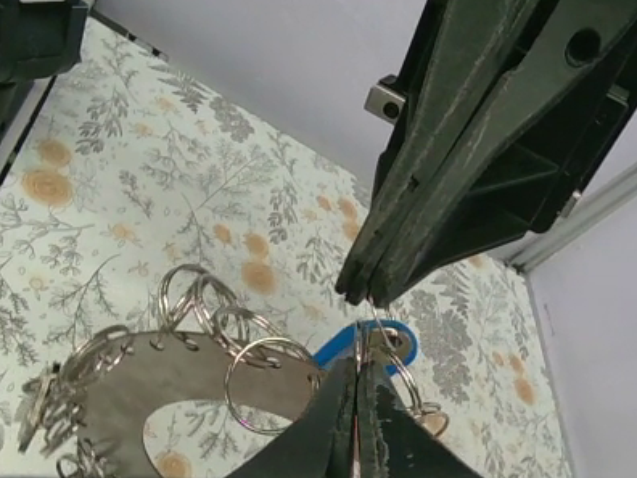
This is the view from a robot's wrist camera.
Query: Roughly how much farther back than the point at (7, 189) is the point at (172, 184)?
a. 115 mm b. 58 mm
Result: a.
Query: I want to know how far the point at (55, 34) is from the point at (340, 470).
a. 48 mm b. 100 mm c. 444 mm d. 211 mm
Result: c.
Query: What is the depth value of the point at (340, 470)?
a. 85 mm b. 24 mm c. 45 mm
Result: a.
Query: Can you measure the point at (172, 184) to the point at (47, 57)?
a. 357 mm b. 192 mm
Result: b.
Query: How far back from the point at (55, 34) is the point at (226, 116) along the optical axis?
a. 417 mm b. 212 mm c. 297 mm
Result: c.
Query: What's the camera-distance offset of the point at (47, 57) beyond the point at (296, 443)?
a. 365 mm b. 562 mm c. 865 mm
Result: a.
